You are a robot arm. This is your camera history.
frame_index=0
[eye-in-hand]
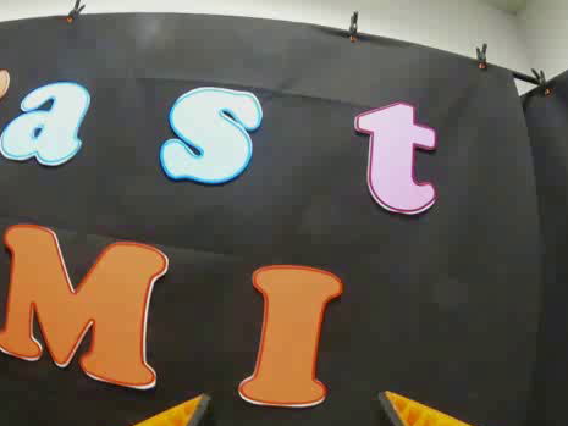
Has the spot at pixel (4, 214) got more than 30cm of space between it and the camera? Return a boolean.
True
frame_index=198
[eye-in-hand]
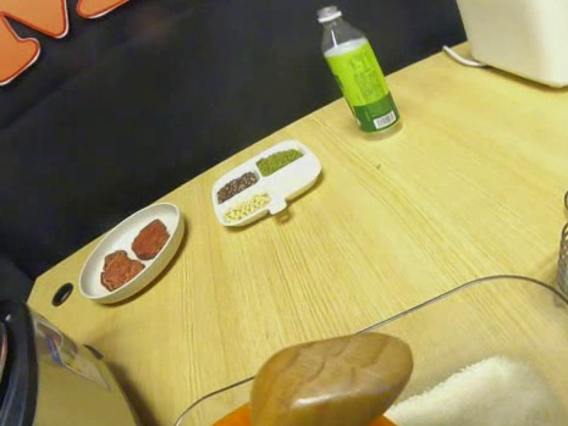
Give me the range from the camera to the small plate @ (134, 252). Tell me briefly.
From the lens, the small plate @ (134, 252) is about 56.6cm away.
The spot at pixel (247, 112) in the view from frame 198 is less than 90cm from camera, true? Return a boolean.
True
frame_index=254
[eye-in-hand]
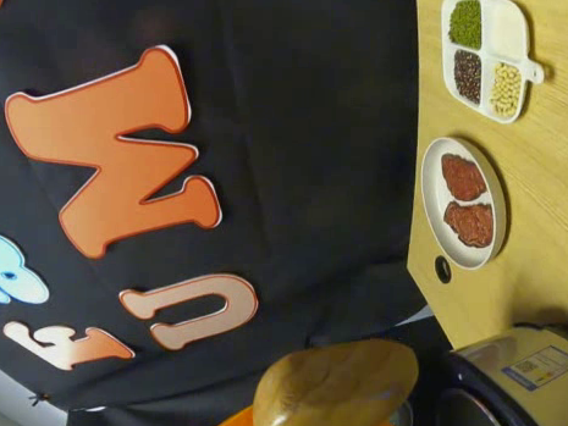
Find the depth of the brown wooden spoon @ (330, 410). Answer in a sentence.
Looking through the camera, the brown wooden spoon @ (330, 410) is about 8.2cm away.
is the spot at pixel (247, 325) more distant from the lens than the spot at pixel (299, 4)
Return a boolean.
True
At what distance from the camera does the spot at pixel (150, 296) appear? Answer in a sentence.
In camera coordinates, the spot at pixel (150, 296) has a depth of 84.2cm.
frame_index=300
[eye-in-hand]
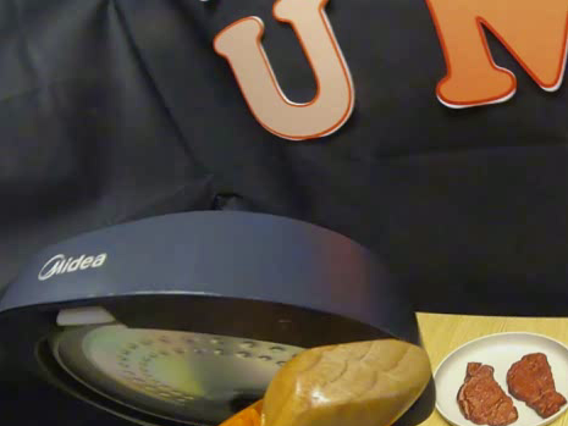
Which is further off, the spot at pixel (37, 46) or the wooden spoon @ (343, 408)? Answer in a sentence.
Out of the spot at pixel (37, 46) and the wooden spoon @ (343, 408), the one further from the camera is the spot at pixel (37, 46).
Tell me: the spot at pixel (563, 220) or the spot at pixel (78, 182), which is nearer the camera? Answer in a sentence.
Of the spot at pixel (563, 220) and the spot at pixel (78, 182), the camera is closer to the spot at pixel (563, 220).
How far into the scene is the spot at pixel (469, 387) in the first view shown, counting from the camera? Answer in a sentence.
The spot at pixel (469, 387) in the first view shown has a depth from the camera of 66.6cm.
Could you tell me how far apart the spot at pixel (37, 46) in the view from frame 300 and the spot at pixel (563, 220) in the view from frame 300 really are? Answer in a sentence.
Between the spot at pixel (37, 46) in the view from frame 300 and the spot at pixel (563, 220) in the view from frame 300, the distance is 126.4cm.
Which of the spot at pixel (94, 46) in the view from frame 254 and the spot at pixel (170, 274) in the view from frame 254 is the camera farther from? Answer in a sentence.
Comparing the spot at pixel (94, 46) in the view from frame 254 with the spot at pixel (170, 274) in the view from frame 254, the object at greater depth is the spot at pixel (170, 274) in the view from frame 254.
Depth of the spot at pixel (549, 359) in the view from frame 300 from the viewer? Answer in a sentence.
The depth of the spot at pixel (549, 359) in the view from frame 300 is 40.9cm.
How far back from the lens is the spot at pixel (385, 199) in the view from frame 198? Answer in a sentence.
The spot at pixel (385, 199) in the view from frame 198 sits 41.0cm from the camera.
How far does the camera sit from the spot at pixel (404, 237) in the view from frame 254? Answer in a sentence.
The spot at pixel (404, 237) in the view from frame 254 appears at a camera distance of 90.7cm.
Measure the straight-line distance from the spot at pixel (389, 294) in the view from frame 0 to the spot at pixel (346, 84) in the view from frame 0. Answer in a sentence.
Measured point to point, the spot at pixel (389, 294) in the view from frame 0 and the spot at pixel (346, 84) in the view from frame 0 are 54.9cm apart.
